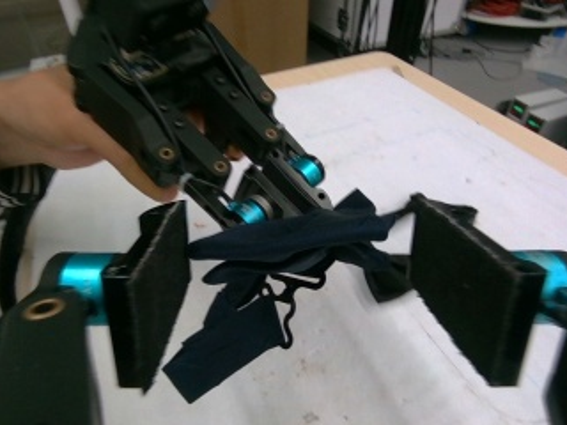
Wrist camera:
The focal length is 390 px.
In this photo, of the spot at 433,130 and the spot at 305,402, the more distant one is the spot at 433,130.
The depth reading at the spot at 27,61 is 2410 millimeters.
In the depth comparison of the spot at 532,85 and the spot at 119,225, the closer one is the spot at 119,225.
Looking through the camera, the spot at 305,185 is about 170 millimeters away.
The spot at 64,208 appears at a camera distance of 370 millimeters.
